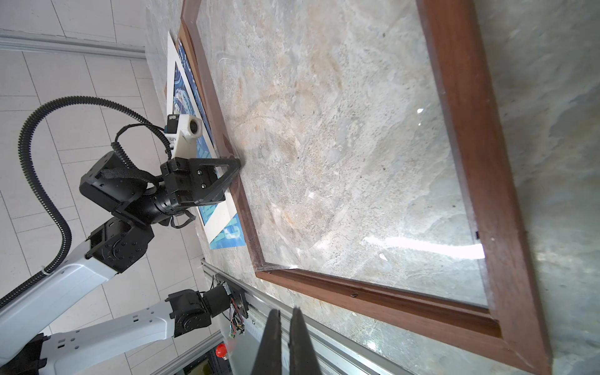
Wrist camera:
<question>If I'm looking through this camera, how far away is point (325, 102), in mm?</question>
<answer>187 millimeters</answer>
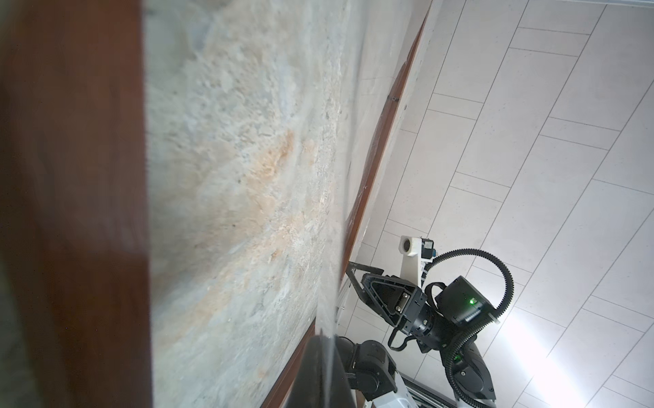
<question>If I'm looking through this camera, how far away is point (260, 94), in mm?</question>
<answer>81 millimeters</answer>
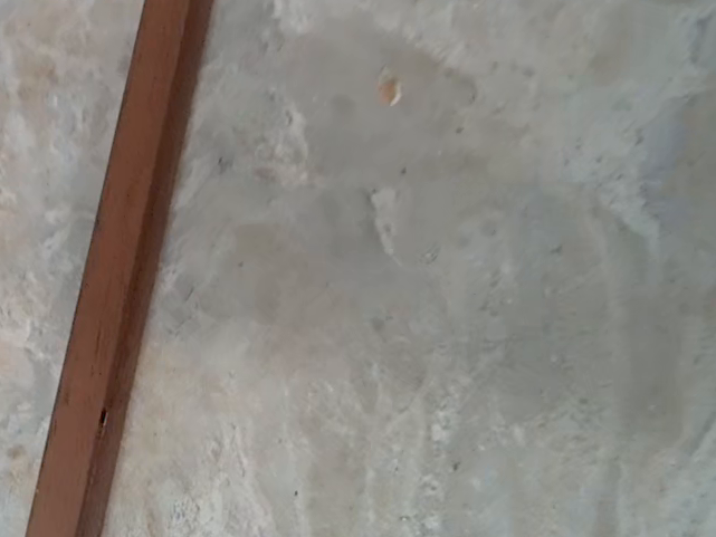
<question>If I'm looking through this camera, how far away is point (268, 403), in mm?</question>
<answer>246 millimeters</answer>
